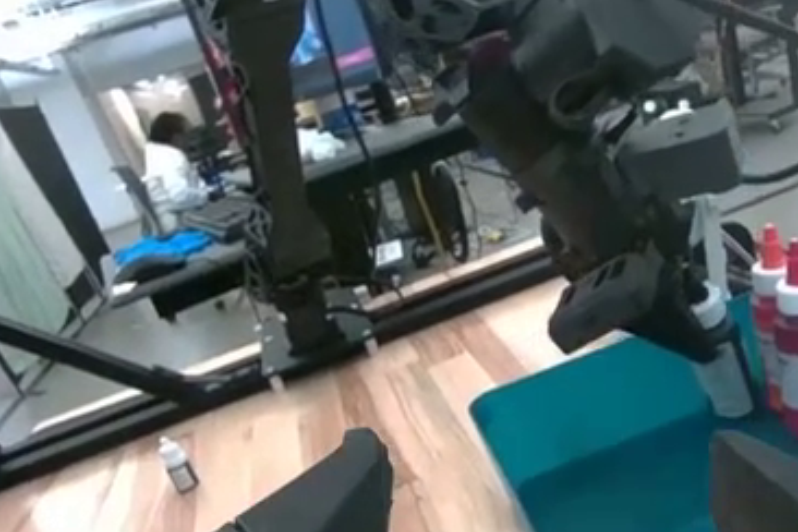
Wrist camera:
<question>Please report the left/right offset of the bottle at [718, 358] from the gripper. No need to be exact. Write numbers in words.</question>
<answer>Right by one hundred thirty-one millimetres.</answer>
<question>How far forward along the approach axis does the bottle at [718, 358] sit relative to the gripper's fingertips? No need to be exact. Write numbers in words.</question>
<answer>Two hundred ninety-eight millimetres.</answer>
